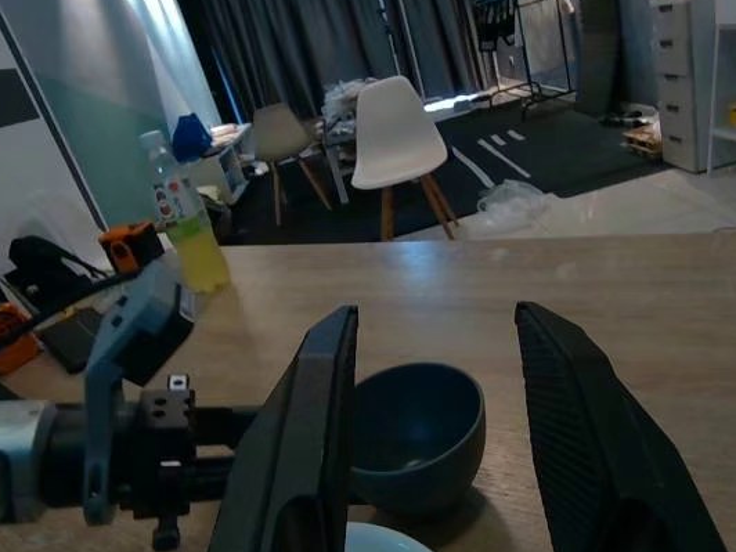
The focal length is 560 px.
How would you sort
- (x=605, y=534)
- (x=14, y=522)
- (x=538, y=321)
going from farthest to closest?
1. (x=14, y=522)
2. (x=538, y=321)
3. (x=605, y=534)

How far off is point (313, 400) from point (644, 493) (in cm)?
4.2

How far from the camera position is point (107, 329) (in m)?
0.278

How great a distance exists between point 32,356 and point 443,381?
1.904 feet

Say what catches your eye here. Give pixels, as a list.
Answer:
- white chair (399, 145)

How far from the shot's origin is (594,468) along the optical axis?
0.230ft

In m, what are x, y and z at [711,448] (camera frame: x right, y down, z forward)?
(0.186, 0.093, 0.304)

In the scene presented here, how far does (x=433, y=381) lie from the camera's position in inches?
13.73

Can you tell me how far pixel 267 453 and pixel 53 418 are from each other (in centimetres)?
25.2

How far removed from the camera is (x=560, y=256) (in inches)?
21.49

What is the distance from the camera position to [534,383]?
0.098 meters

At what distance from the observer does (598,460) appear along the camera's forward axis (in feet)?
0.229

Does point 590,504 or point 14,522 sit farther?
point 14,522

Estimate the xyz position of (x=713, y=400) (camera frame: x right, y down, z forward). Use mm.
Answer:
(206, 74, 335)

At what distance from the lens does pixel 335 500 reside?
7.1 cm

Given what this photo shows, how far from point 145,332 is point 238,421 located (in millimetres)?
81

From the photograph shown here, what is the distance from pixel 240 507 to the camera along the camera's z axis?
67 mm

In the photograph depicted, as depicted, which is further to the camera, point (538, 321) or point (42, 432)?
point (42, 432)
